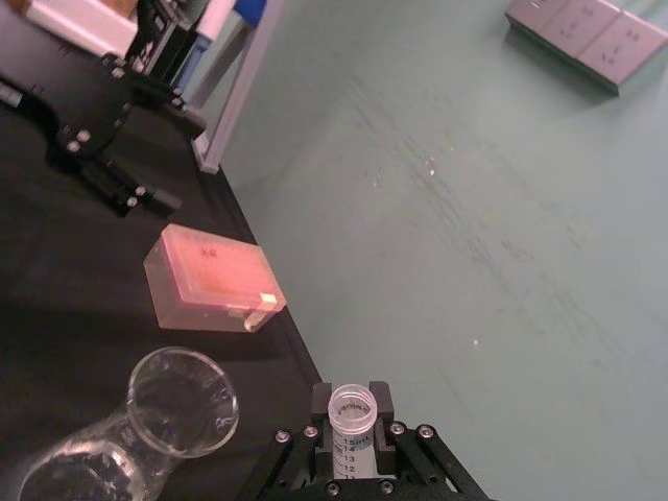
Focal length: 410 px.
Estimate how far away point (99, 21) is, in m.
1.347
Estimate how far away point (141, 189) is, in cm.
26.3
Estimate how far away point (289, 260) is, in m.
1.033
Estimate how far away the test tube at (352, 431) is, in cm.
13.3
